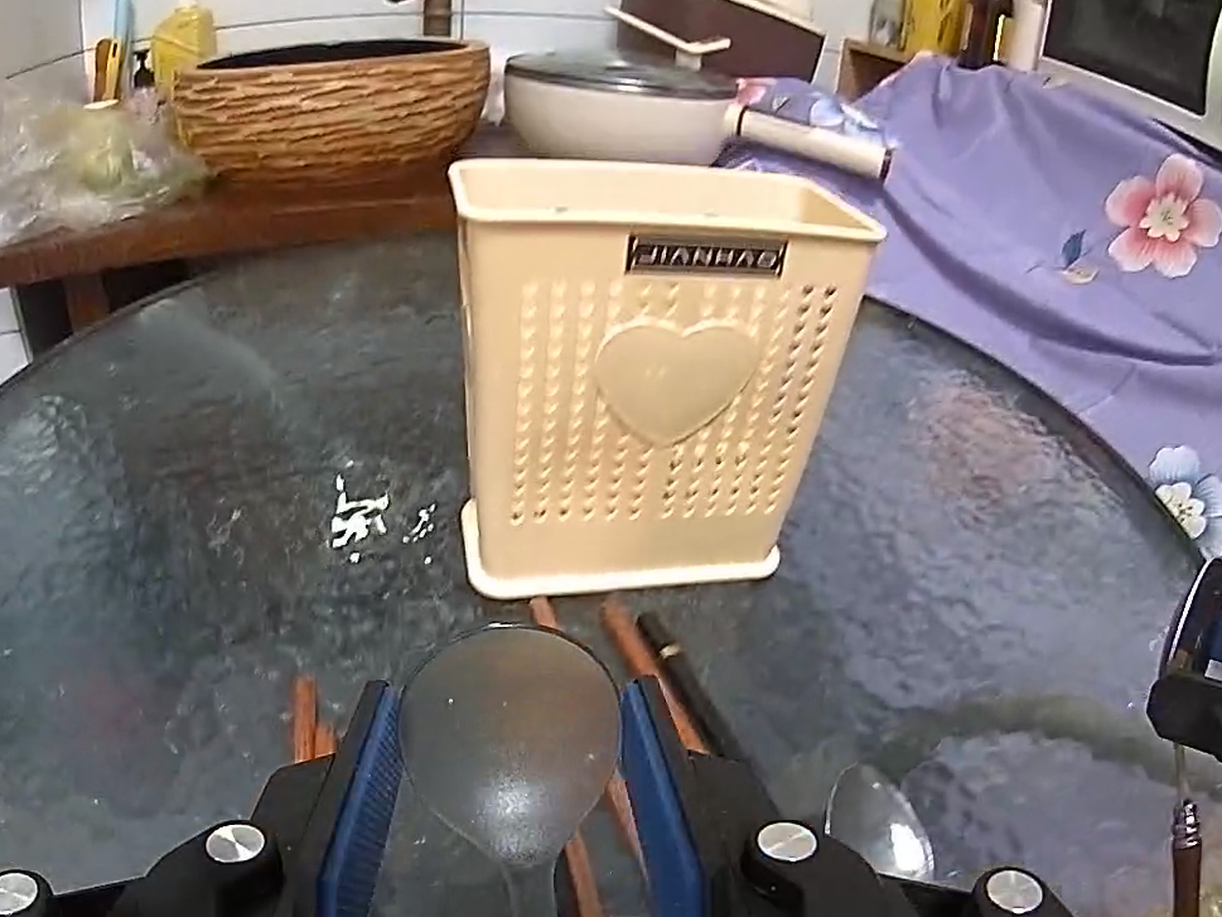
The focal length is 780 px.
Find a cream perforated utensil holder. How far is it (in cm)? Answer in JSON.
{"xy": [650, 395], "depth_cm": 25.4}
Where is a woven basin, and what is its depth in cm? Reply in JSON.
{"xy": [329, 105], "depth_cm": 68.7}
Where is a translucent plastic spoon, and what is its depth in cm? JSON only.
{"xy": [517, 761], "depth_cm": 12.7}
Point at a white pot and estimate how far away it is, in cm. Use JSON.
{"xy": [619, 105], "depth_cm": 73.5}
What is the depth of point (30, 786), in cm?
21.8
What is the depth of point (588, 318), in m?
0.23
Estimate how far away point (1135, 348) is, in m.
0.60
